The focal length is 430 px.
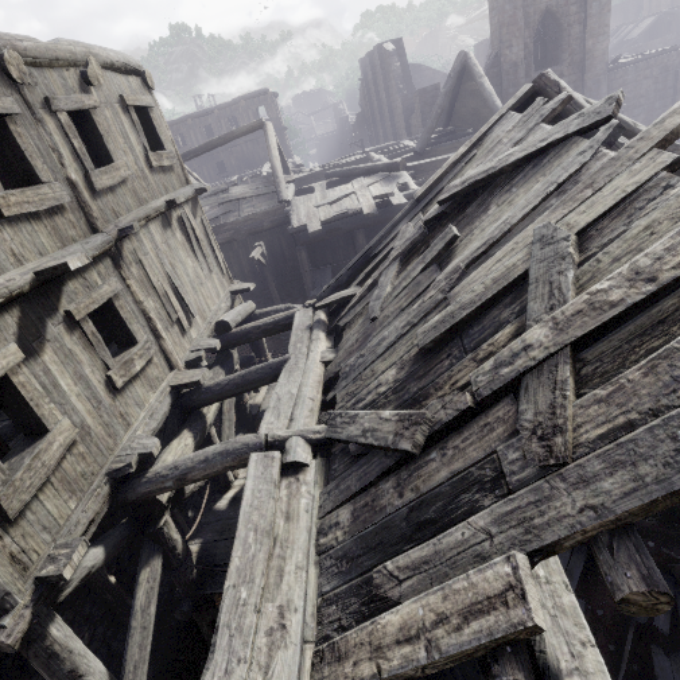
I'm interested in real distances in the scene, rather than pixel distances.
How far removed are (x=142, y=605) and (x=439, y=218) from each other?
287 inches

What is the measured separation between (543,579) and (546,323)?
196 cm

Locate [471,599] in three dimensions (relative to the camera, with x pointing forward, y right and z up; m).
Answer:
(2.43, 0.73, -1.45)

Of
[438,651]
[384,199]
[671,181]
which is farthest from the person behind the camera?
[384,199]

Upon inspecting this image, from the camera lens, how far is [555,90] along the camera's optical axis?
23.7 ft

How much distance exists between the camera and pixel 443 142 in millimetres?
21213

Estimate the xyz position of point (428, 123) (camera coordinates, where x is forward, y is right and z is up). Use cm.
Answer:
(1958, 381, 946)

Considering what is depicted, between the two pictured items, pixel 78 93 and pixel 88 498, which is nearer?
pixel 88 498

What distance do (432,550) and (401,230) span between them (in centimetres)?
609

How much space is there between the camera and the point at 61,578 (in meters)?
4.27

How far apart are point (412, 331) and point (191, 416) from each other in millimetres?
4834

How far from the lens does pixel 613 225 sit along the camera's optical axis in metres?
3.66

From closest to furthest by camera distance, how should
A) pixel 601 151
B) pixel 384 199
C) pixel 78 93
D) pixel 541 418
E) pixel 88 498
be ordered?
pixel 541 418 < pixel 601 151 < pixel 88 498 < pixel 78 93 < pixel 384 199

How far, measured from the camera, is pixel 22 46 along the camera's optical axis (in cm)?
611

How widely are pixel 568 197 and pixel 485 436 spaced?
263cm

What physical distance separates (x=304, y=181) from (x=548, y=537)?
23.5 meters

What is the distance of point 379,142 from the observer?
44.6 meters

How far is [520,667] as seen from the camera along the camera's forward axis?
2.24 metres

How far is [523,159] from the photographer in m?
5.65

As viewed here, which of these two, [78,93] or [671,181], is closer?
[671,181]

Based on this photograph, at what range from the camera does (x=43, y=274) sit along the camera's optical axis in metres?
5.24

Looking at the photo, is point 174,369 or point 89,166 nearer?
point 89,166

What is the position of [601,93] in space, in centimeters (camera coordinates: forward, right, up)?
(2709, 1515, 1436)
